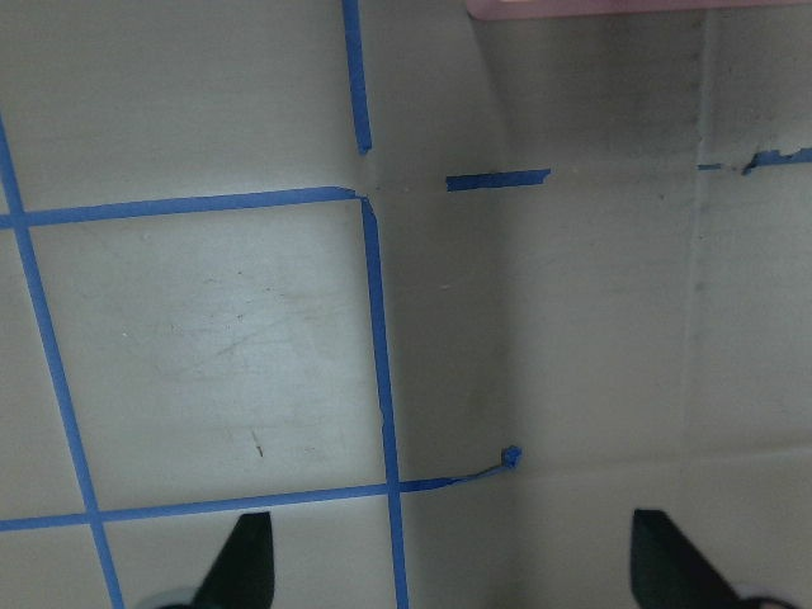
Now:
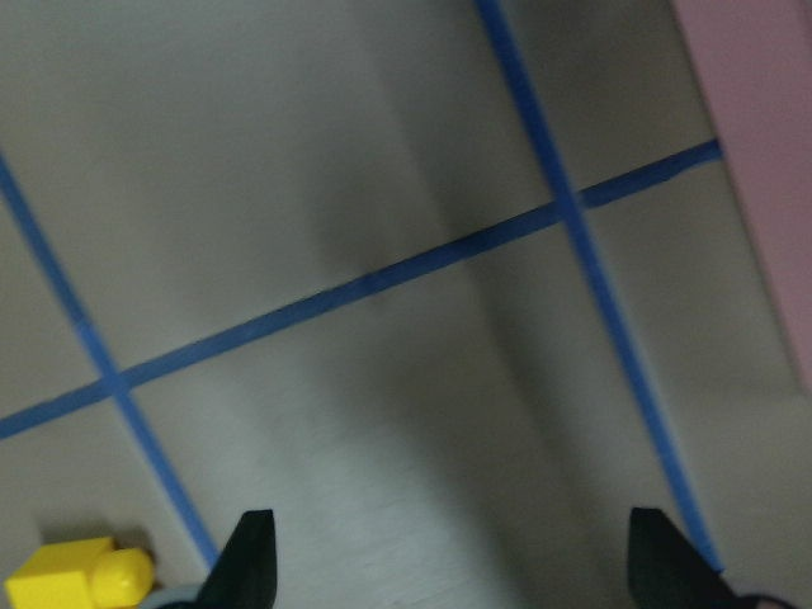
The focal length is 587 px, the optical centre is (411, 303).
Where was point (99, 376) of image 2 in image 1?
out of view
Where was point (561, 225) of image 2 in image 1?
out of view
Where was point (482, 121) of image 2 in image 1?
out of view
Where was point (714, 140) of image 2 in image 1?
out of view
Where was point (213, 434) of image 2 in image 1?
out of view
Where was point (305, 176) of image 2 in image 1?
out of view
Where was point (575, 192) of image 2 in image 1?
out of view
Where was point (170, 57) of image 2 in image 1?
out of view
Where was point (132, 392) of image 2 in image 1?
out of view
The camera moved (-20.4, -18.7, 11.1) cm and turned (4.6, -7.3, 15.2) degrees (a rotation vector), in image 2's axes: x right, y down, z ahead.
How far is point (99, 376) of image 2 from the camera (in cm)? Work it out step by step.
In image 1: out of view, so can't triangulate
Estimated depth ~ 29.3 cm
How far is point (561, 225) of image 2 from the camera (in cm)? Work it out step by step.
In image 1: out of view, so can't triangulate
Estimated depth ~ 27.8 cm
